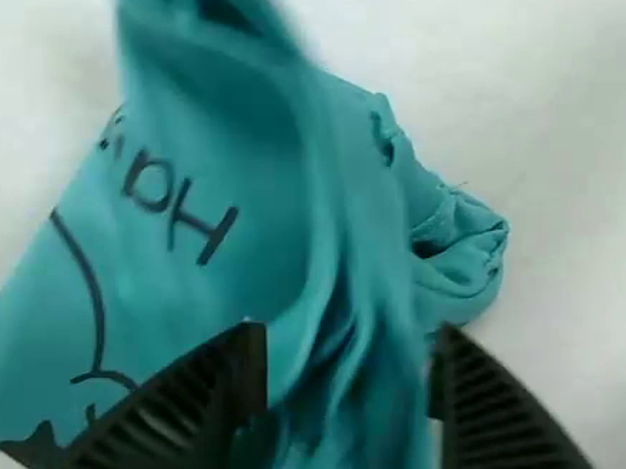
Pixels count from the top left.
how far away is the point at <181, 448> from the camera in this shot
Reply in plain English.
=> The point at <181, 448> sits about 3.7 inches away.
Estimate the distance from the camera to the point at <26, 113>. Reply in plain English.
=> Approximately 7.4 inches.
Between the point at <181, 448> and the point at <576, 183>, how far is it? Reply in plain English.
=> I'd say 5.7 inches.
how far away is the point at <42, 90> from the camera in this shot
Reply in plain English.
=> I'd say 7.3 inches.
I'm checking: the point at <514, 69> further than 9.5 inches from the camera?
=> no
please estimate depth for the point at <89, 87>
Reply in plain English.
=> I'd say 7.3 inches.
